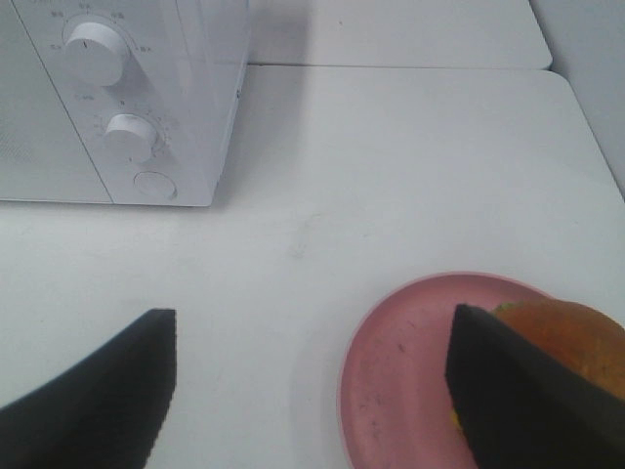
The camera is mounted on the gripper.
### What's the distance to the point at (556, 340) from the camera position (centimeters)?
28.3 centimeters

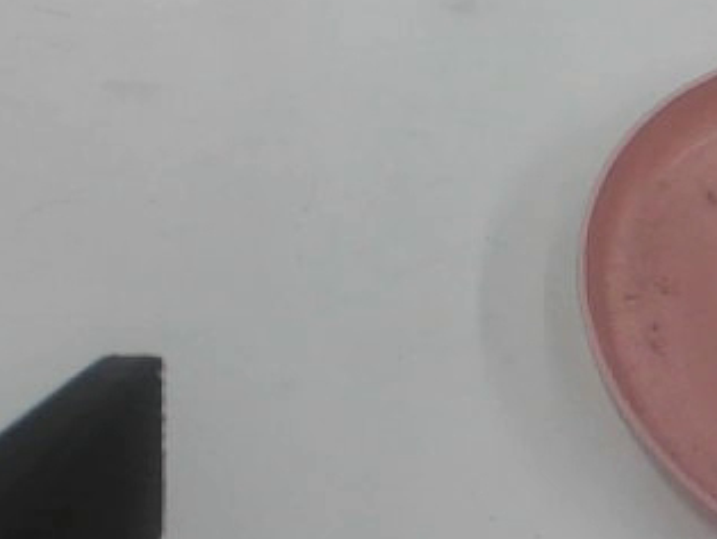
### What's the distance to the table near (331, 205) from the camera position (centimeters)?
43.6 centimeters

